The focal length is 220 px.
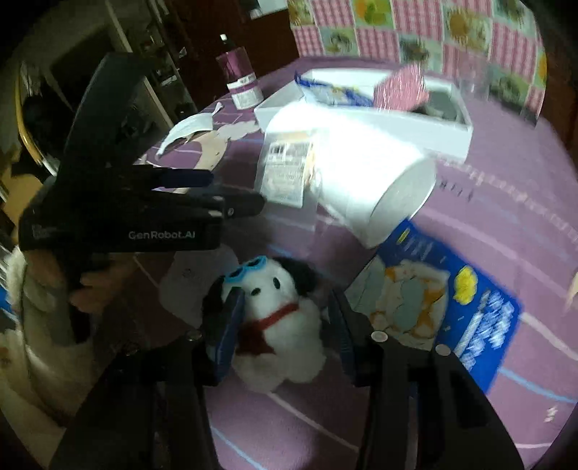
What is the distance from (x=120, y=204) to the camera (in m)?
0.082

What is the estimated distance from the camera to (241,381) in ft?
0.391

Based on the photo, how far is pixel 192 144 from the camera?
0.348 m

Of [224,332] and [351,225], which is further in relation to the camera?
[351,225]

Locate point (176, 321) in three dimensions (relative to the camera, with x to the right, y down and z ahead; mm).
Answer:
(-88, 67, 154)

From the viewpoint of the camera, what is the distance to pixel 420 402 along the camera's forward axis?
0.051 metres

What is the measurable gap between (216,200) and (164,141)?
382mm

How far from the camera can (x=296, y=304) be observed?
4.08 inches

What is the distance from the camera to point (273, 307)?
0.100m

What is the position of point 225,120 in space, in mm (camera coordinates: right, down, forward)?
(-117, -227, 375)

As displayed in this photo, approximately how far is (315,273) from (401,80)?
0.801 ft

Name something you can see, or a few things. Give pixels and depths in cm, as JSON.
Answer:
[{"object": "white plush dog", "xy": [282, 325], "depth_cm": 9.7}, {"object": "blue packet", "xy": [451, 310], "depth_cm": 10.3}]

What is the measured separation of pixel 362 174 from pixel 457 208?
10.4 cm

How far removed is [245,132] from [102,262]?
276 millimetres

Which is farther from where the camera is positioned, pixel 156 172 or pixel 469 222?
pixel 156 172

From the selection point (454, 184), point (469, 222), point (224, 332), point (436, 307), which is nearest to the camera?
point (224, 332)

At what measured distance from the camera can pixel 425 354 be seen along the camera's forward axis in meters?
0.064

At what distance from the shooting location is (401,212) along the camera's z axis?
14.0 centimetres
